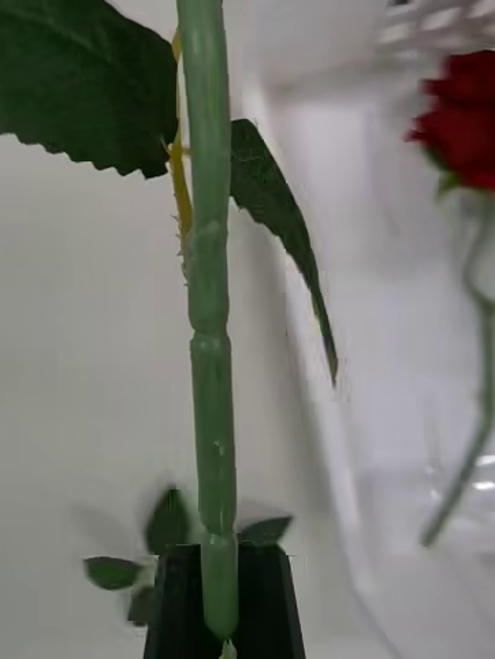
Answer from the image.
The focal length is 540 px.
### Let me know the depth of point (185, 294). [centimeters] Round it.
Its depth is about 36 cm.

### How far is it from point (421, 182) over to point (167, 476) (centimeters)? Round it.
About 26 cm.

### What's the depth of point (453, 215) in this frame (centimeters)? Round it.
The camera is 33 cm from point (453, 215).

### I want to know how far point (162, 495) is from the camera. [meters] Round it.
Roughly 0.40 m.

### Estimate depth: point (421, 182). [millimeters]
Roughly 327 mm from the viewpoint.

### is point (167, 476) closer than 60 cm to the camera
yep

